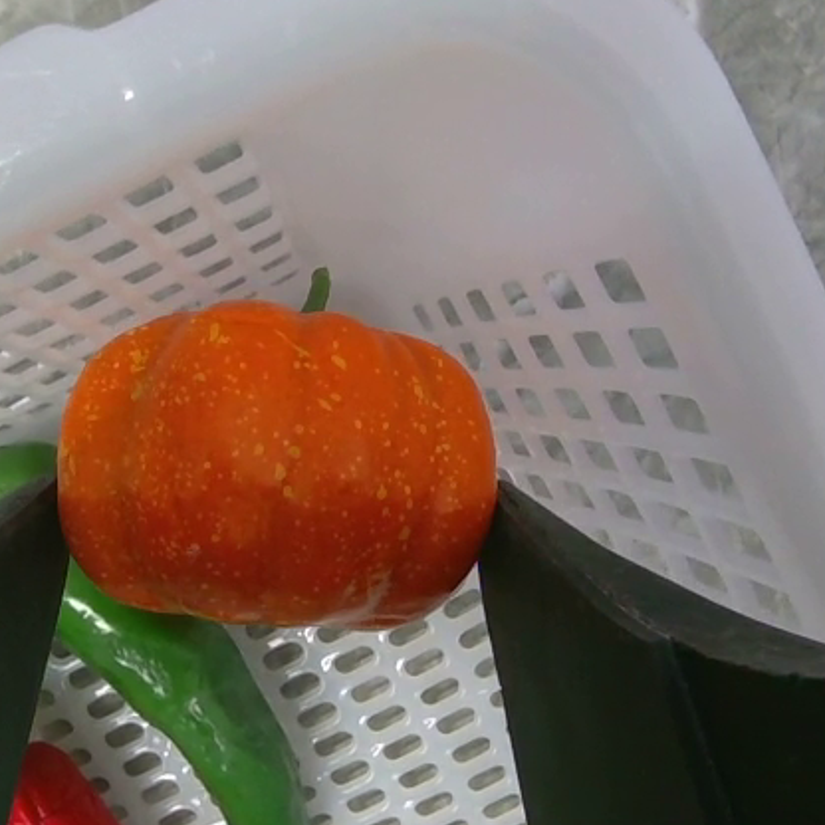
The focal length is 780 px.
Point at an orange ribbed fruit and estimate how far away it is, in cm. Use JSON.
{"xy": [274, 455], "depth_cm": 10.5}
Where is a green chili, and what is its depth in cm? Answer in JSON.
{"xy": [207, 707], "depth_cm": 17.2}
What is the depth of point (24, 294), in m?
0.11
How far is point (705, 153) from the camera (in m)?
0.09
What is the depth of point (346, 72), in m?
0.09
